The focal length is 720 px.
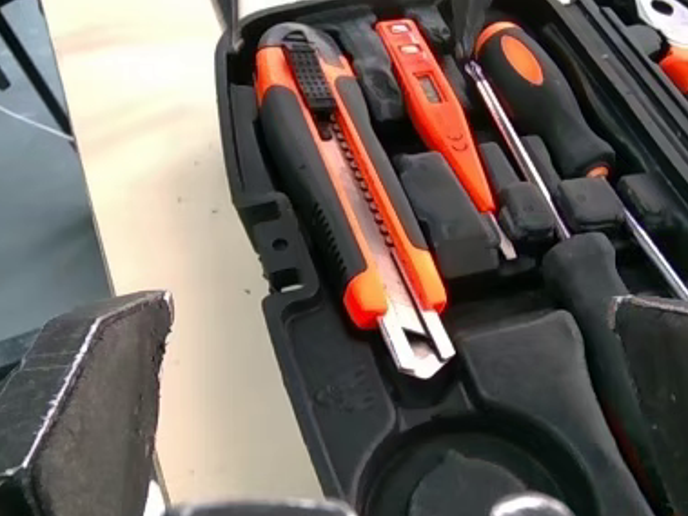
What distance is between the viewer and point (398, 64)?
0.277m

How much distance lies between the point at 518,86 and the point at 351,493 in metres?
0.166

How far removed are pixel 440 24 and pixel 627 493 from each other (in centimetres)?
19.7

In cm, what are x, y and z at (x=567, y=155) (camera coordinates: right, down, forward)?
(7.6, -3.5, 24.7)

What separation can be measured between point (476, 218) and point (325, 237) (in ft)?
0.157

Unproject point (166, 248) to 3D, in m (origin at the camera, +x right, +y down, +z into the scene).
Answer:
(-0.062, -0.004, 0.254)

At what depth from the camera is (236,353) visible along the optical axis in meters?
0.226

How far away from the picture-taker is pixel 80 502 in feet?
0.215

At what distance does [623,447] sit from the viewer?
0.180 meters

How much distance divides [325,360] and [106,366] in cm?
12.3

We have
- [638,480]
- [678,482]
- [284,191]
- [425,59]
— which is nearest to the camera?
[678,482]

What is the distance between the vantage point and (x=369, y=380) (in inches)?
7.55

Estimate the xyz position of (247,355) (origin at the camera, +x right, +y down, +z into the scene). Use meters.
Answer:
(-0.030, 0.030, 0.226)

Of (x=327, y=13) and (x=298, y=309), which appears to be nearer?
(x=298, y=309)

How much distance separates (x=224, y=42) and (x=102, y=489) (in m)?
0.236

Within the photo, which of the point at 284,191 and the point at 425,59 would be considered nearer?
the point at 284,191

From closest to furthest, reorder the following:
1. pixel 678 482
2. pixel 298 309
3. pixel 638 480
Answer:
pixel 678 482, pixel 638 480, pixel 298 309

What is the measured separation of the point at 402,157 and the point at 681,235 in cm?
9.3

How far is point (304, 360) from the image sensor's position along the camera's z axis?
0.639 feet

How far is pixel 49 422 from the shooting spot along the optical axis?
2.43 inches

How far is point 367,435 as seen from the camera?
7.14 inches

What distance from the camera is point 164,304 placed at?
0.335 ft
